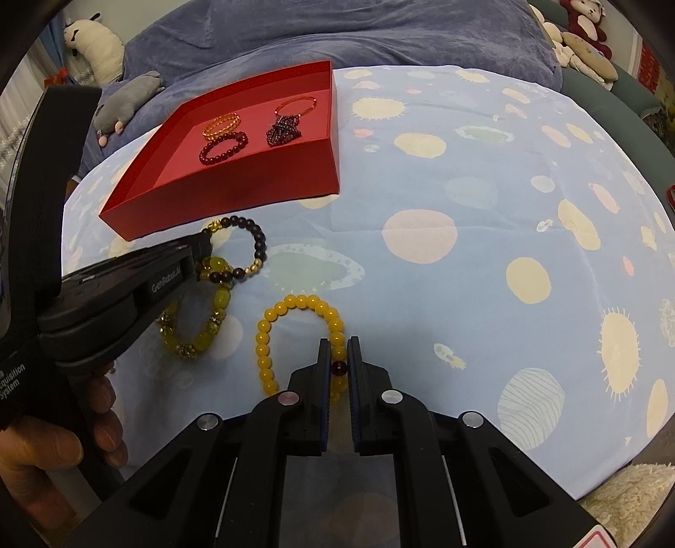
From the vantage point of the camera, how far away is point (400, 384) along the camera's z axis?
12.3cm

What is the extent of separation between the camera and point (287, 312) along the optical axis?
15.1 cm

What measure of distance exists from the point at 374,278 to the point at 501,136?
0.728 feet

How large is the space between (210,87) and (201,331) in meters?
0.948

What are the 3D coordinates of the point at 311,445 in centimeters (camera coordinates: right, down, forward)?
(-0.8, 4.7, 6.5)

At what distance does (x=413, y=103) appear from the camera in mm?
249

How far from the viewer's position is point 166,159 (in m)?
0.272

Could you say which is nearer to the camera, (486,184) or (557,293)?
(557,293)

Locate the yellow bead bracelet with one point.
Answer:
(270, 332)

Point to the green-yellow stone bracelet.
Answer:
[210,329]

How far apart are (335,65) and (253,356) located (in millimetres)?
871

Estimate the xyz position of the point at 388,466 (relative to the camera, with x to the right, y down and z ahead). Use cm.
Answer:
(2.4, 9.0, 10.5)

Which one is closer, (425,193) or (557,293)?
(557,293)

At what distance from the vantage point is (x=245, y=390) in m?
0.133

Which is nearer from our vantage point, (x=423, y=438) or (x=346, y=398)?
(x=423, y=438)

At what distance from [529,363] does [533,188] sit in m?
0.151

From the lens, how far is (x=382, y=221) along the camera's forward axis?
6.71 inches

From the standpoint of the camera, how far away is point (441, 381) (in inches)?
4.75

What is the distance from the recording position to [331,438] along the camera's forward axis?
0.379 ft
